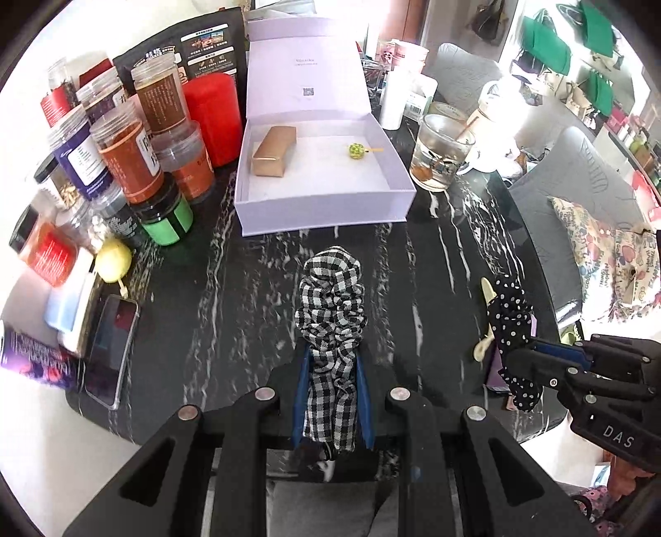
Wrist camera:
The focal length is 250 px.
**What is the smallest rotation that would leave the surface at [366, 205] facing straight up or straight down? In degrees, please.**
90

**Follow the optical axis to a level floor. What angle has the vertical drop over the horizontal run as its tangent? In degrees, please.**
61

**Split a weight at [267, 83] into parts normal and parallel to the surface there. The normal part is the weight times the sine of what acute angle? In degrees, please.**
58

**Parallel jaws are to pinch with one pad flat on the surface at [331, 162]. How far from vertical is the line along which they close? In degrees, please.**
1

